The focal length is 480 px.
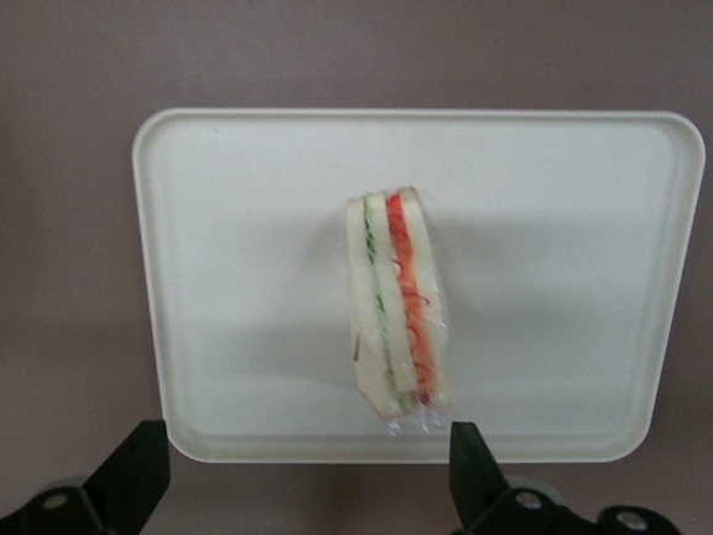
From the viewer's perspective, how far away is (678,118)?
0.318 metres

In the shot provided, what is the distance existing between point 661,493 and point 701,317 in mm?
158

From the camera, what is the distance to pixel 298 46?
0.308 m

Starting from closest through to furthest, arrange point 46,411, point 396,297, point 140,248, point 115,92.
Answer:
1. point 396,297
2. point 115,92
3. point 140,248
4. point 46,411

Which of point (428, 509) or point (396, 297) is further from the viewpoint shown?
point (428, 509)

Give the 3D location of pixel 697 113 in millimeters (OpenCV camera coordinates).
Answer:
(226, -102, 321)

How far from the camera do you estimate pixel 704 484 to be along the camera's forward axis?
401 millimetres

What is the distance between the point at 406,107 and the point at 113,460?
26.9 centimetres

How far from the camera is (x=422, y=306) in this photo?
287mm

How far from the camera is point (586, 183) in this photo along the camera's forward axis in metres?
0.332

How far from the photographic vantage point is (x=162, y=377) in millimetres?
357

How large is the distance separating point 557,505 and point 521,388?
0.944 ft

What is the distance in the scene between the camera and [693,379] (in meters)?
0.375

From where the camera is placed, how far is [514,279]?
35.0 centimetres

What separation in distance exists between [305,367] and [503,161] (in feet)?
0.679

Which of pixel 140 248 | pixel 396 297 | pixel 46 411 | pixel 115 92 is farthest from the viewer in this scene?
pixel 46 411

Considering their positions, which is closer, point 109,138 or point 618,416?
point 109,138

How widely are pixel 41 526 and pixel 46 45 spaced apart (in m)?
0.319

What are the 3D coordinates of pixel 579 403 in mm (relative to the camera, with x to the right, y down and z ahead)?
(176, 107, 379)

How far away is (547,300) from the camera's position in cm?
35.5

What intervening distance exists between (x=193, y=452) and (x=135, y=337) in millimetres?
103

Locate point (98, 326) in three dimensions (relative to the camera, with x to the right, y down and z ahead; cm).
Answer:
(-19.5, 4.4, 35.7)
